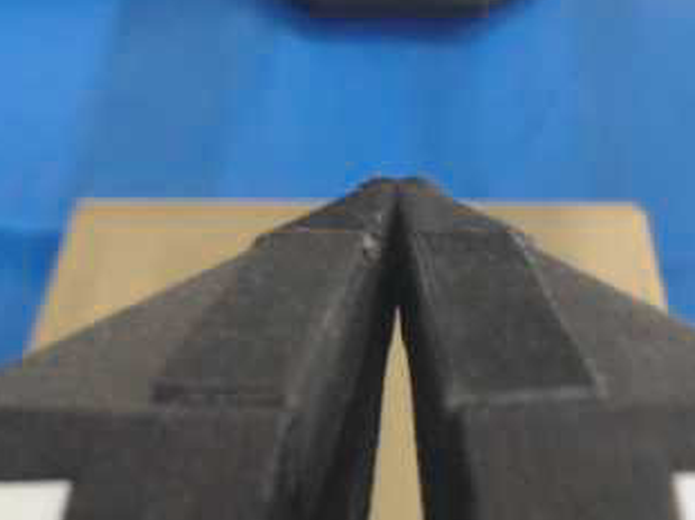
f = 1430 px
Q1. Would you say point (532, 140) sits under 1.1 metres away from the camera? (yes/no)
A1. Yes

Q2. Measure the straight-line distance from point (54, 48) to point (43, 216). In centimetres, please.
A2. 16.7 centimetres

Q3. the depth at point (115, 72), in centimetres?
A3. 74.3 centimetres

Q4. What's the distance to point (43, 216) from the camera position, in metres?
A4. 0.634 metres

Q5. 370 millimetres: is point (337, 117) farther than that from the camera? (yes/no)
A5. Yes

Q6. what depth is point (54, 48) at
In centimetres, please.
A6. 77.0 centimetres

